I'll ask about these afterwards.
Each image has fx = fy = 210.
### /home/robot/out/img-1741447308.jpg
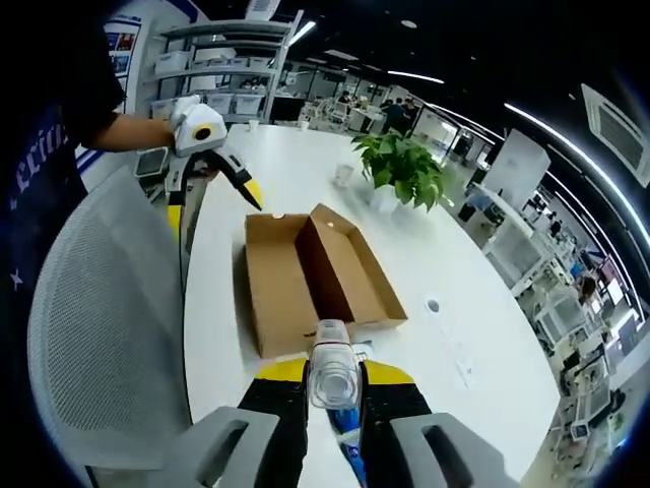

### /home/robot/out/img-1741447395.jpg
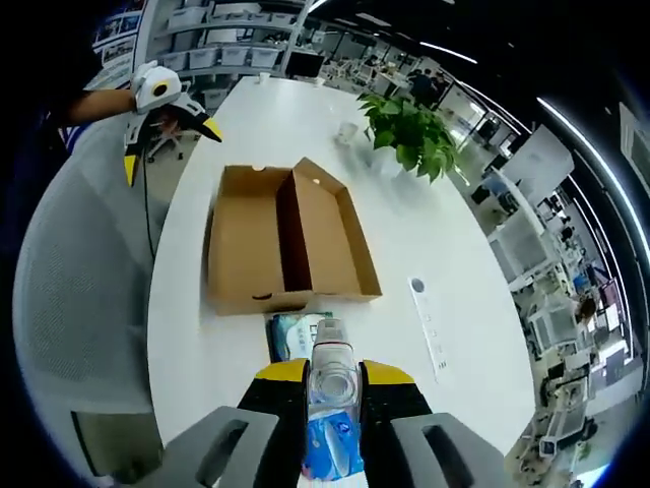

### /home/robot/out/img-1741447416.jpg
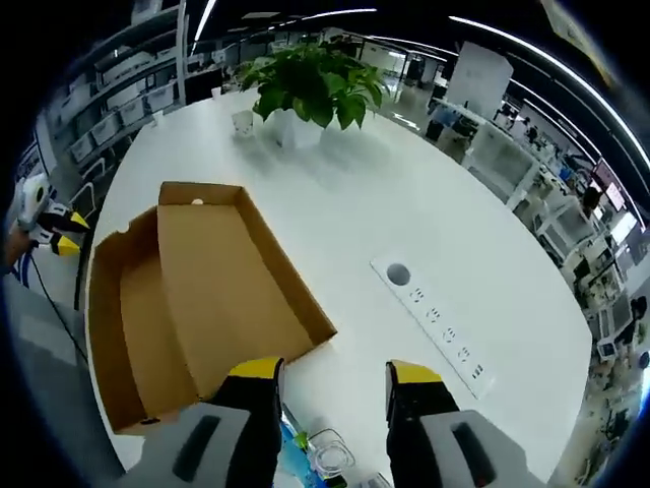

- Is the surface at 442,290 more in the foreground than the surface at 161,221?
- no
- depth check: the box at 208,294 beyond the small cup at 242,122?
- no
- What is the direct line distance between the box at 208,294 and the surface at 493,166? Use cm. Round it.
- 177cm
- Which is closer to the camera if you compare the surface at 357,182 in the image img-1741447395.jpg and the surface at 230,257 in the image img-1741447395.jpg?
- the surface at 230,257 in the image img-1741447395.jpg
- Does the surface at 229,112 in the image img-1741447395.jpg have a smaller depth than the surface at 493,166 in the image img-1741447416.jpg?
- yes
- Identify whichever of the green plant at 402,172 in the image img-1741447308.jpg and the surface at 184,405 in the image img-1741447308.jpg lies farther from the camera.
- the green plant at 402,172 in the image img-1741447308.jpg
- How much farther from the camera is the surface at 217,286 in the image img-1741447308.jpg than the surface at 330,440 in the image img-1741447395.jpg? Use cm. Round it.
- 17cm
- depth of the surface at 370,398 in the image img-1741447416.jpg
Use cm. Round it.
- 23cm
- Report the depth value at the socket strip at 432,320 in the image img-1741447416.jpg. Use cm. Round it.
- 30cm
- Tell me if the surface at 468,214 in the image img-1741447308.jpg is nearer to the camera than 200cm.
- no
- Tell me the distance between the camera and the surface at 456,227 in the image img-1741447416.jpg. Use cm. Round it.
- 44cm
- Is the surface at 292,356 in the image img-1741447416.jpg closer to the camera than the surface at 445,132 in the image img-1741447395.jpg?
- yes
